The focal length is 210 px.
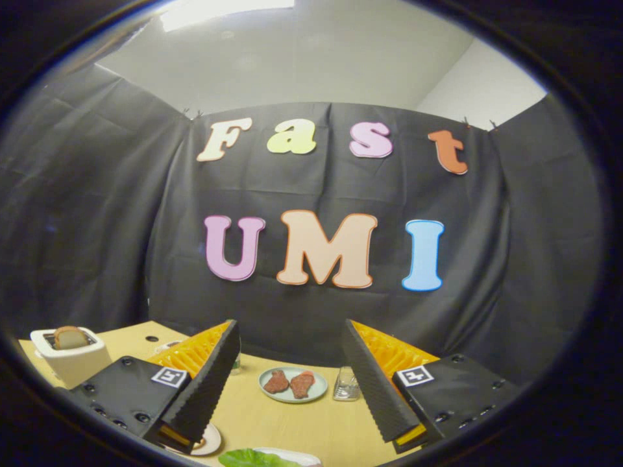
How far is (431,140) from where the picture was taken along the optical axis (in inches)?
30.08

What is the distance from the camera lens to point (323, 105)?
0.880m

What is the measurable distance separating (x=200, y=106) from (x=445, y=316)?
93.99 inches

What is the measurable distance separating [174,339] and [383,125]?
4.461 feet

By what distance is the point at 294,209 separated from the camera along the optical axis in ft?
2.620

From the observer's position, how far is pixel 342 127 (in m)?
0.833

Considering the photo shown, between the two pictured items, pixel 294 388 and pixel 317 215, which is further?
pixel 317 215

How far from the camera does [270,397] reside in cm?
38.5

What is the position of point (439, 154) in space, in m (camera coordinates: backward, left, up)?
(-0.755, -0.571, 0.406)

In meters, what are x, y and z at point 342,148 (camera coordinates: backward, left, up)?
(-0.813, -0.132, 0.406)

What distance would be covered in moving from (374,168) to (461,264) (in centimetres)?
54.5

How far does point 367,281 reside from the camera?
0.712 meters

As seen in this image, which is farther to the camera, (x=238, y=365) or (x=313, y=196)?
(x=313, y=196)

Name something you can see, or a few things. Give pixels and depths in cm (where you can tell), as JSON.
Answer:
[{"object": "white tray", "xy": [303, 456]}, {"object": "pale round plate", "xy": [208, 442]}, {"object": "small clear glass container", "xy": [345, 384]}, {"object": "white toaster", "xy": [70, 356]}, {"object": "light blue plate", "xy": [293, 384], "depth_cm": 45.9}, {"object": "leafy greens", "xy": [252, 458]}]

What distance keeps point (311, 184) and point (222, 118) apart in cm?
76.0

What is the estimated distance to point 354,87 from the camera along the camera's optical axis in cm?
133.0

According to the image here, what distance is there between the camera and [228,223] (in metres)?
0.828
